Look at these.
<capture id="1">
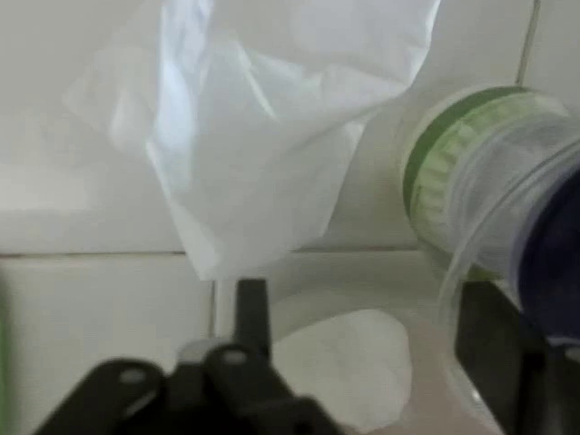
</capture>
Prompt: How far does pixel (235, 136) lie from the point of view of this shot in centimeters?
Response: 21.0 centimetres.

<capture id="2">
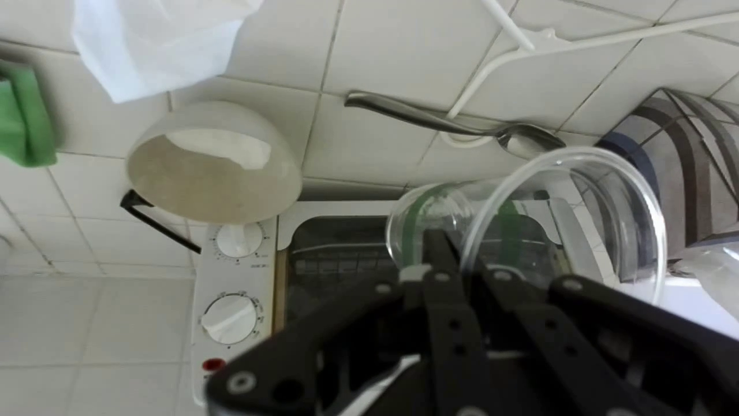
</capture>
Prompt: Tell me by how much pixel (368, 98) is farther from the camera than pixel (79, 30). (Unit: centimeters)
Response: 11.9 centimetres.

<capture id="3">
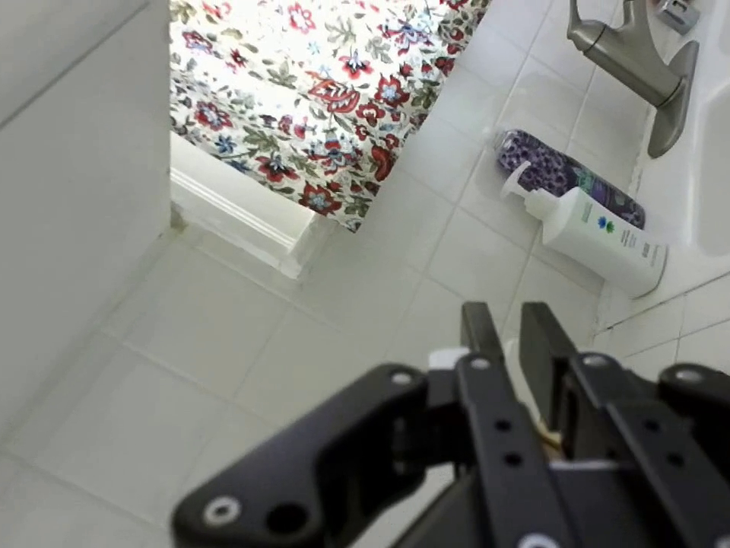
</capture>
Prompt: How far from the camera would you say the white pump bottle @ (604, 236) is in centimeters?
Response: 61.0 centimetres.

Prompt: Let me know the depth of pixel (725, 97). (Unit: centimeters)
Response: 75.1 centimetres.

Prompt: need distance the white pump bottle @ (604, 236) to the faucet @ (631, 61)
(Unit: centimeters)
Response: 38.5 centimetres.

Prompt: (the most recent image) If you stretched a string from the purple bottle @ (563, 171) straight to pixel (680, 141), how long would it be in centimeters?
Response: 19.7 centimetres.

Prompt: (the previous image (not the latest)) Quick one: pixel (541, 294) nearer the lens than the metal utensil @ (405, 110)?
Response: Yes.

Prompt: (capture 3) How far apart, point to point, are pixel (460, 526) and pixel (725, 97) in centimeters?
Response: 87.9 centimetres.

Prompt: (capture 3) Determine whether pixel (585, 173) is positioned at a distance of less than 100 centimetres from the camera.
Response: Yes.

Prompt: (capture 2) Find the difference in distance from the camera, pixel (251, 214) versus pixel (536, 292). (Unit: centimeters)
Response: 24.8 centimetres.

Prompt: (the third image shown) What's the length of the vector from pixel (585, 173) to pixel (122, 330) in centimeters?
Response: 58.7 centimetres.

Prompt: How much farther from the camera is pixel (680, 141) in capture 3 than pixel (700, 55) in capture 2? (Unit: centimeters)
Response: 42.1 centimetres.

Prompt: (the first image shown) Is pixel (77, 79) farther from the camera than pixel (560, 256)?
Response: Yes.

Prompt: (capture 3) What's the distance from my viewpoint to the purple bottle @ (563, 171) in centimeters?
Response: 71.2 centimetres.

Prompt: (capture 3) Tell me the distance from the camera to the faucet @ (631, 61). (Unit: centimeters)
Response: 82.9 centimetres.

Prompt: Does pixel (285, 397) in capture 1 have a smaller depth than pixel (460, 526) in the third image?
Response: No.

